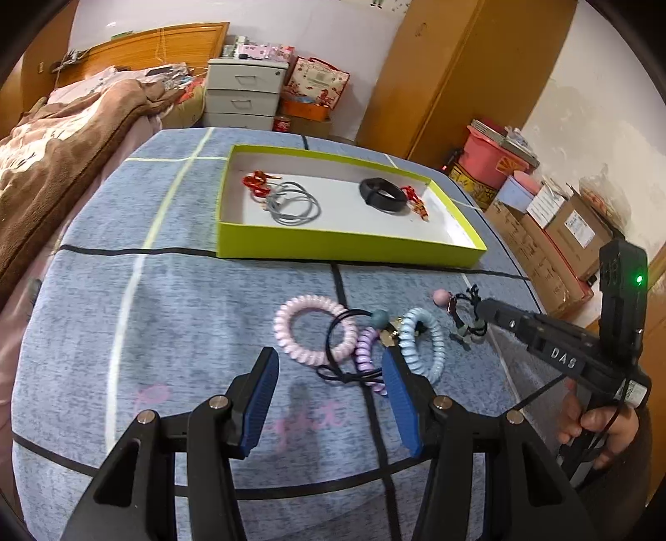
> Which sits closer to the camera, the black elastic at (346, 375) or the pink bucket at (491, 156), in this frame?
The black elastic.
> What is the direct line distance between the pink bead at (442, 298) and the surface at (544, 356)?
Approx. 110mm.
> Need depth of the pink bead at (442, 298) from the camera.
Approx. 217mm.
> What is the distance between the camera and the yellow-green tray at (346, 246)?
Approx. 199mm.
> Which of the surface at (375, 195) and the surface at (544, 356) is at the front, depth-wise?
The surface at (544, 356).
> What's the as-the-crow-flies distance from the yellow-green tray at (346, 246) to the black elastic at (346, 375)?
Approx. 100mm.
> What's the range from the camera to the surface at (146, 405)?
Approx. 104mm.
